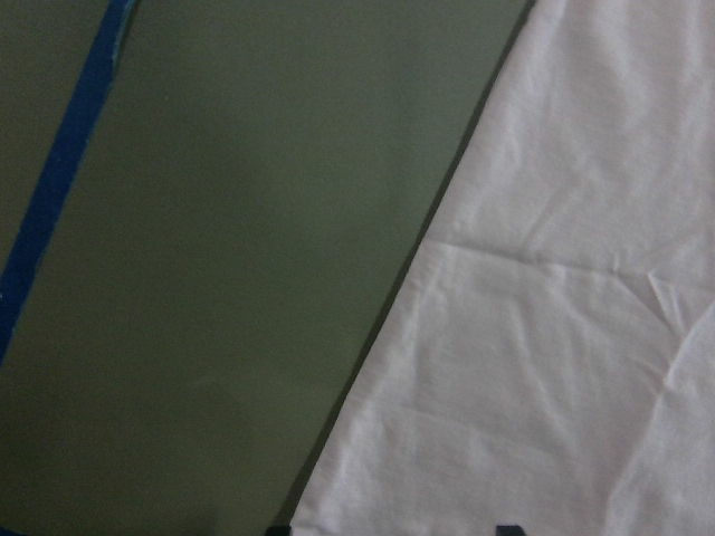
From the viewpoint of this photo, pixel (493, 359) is 18.4 centimetres away.
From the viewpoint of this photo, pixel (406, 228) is 17.8 centimetres away.
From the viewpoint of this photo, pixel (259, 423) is 17.9 centimetres away.
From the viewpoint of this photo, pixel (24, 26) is 16.3 centimetres away.
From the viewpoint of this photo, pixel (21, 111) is 16.5 centimetres away.
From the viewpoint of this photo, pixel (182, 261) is 17.3 centimetres away.
